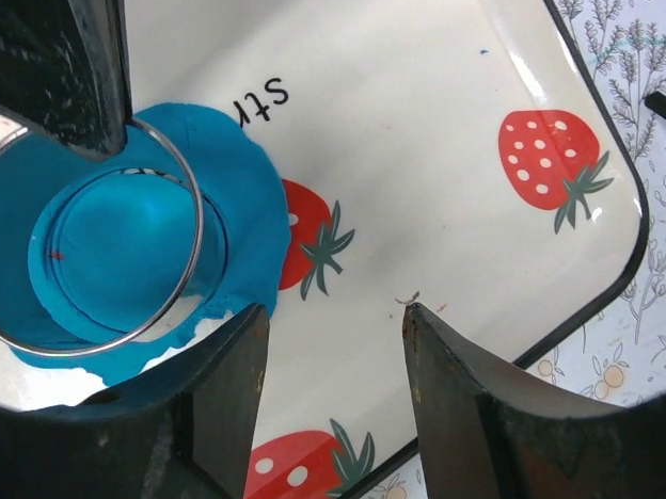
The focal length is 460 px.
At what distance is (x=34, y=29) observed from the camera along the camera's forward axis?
9.9 centimetres

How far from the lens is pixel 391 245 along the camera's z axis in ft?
0.684

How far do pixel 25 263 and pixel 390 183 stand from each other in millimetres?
147

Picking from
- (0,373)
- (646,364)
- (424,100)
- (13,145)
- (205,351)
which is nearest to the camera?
(205,351)

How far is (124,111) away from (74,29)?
0.099 ft

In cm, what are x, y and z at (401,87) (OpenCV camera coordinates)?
(3.1, -7.3, 20.8)

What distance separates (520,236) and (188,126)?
0.159 metres

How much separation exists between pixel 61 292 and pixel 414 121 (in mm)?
163

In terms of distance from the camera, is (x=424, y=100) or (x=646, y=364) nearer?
(x=424, y=100)

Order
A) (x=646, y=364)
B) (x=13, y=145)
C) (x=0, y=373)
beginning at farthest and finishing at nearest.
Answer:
(x=646, y=364)
(x=0, y=373)
(x=13, y=145)

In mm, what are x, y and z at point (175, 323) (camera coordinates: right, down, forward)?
(-64, 30, 188)

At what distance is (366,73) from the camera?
0.670 ft

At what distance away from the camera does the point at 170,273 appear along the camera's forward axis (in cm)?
18.5

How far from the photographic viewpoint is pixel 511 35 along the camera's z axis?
0.717 ft

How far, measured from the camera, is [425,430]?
11.3cm

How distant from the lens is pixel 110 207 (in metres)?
0.180

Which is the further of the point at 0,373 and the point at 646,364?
the point at 646,364

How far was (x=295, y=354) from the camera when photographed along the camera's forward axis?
20.1 centimetres

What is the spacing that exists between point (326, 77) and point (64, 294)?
0.138m

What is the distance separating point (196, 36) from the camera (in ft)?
0.620

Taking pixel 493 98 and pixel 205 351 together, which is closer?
pixel 205 351

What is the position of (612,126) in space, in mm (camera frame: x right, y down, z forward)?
(143, -63, 234)

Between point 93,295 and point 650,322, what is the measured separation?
271 mm
